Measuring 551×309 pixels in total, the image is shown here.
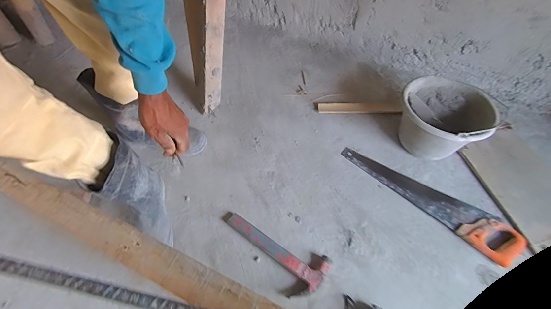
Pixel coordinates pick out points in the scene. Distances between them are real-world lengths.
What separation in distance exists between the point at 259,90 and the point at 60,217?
679mm

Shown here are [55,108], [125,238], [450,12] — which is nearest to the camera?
[55,108]

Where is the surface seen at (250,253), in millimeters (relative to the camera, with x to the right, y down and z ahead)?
(-62, 248, 703)

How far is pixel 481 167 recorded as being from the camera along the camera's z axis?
825mm

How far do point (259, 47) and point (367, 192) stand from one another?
2.325 ft

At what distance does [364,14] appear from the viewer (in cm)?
95.2

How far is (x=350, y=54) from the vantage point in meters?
1.075

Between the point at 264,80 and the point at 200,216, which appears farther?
the point at 264,80

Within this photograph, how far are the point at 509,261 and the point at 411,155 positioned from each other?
342 millimetres

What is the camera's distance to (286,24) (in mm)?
1116

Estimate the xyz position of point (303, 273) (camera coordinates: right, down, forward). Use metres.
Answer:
(0.066, 0.280, 0.659)

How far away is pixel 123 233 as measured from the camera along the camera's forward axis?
0.579m

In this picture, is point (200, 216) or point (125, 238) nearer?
point (125, 238)

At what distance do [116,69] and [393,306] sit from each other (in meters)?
0.766

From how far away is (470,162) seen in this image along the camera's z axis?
32.96 inches

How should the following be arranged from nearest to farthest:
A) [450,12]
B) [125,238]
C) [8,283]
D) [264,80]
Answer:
[125,238] → [8,283] → [450,12] → [264,80]

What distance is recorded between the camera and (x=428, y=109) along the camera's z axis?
82.9 centimetres

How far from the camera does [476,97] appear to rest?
79.2 cm

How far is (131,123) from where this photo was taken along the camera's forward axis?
75.3 centimetres

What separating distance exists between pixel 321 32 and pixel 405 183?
0.642 metres

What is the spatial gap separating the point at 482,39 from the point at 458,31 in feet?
0.234

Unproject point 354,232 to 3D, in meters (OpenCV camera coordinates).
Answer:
(0.206, 0.205, 0.732)

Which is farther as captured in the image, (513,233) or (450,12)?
(450,12)
